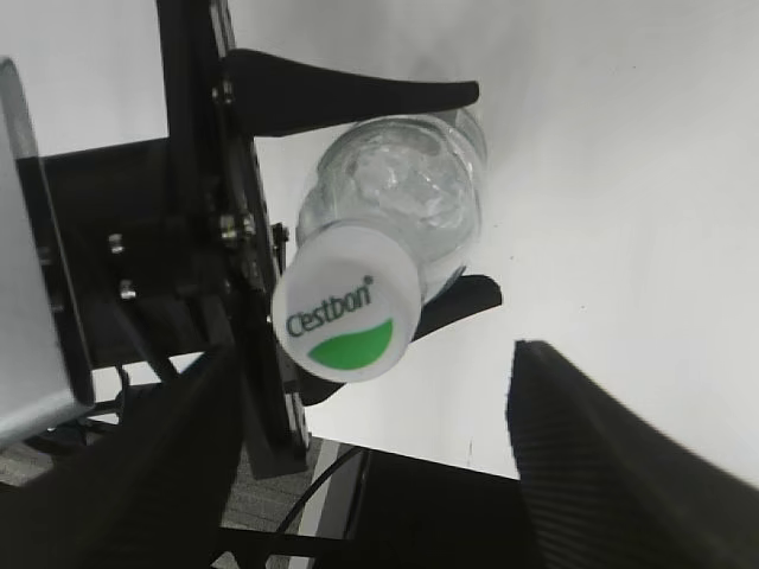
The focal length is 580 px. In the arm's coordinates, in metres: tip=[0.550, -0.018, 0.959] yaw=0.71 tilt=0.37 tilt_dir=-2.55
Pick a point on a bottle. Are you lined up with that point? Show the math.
Bottle: at (403, 191)
Going straight down, the gripper lands at: (386, 370)
Gap right in the picture ≈ -0.015 m, after correcting for the viewing angle (in raw pixels, the point is right of the landing spot)
Gap up in the picture ≈ 0.024 m
Picture right, in the arm's axes = (cos(yaw), sin(yaw)) = (cos(0.71), sin(0.71)) = (0.758, 0.652)
Picture up, in the arm's axes = (-sin(yaw), cos(yaw)) = (-0.652, 0.758)
Move = gap right * picture right + gap up * picture up = -0.015 * (0.758, 0.652) + 0.024 * (-0.652, 0.758) = (-0.027, 0.008) m
New position = tip + move = (0.550, -0.018) + (-0.027, 0.008) = (0.523, -0.010) m
Distance to move = sqrt((-0.027)^2 + 0.008^2) = 0.028 m
Lined up (within 0.02 m)? 0.028 >= 0.02, so no
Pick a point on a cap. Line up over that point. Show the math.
Cap: at (346, 318)
Going straight down, the gripper lands at: (386, 370)
Gap right in the picture ≈ -0.008 m
Gap up in the picture ≈ 0.014 m
Picture right, in the arm's axes = (cos(yaw), sin(yaw)) = (cos(0.71), sin(0.71)) = (0.758, 0.652)
Picture up, in the arm's axes = (-sin(yaw), cos(yaw)) = (-0.652, 0.758)
Move = gap right * picture right + gap up * picture up = -0.008 * (0.758, 0.652) + 0.014 * (-0.652, 0.758) = (-0.015, 0.005) m
New position = tip + move = (0.550, -0.018) + (-0.015, 0.005) = (0.535, -0.013) m
Distance to move = sqrt((-0.015)^2 + 0.005^2) = 0.016 m
Already lined up (within 0.02 m)? 0.016 < 0.02, so yes
